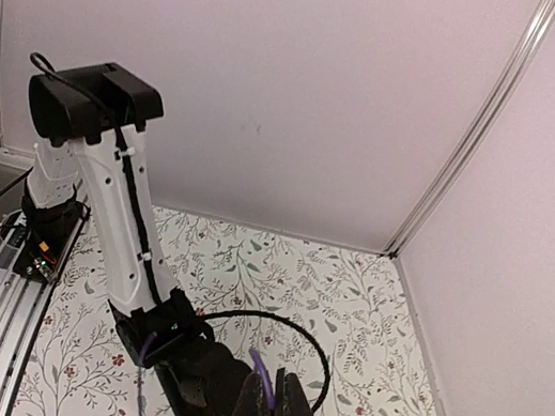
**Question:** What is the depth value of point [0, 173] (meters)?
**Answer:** I'd say 0.630 meters.

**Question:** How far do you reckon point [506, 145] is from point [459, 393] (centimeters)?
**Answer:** They're about 49.1 centimeters apart.

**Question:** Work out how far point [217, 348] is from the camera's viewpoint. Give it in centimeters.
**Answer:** That's 31.5 centimeters.

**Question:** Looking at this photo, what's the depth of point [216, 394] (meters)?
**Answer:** It's about 0.294 meters away.

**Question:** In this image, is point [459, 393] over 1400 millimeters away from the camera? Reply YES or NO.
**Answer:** NO

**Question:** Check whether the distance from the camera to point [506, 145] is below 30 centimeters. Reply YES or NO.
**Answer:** NO

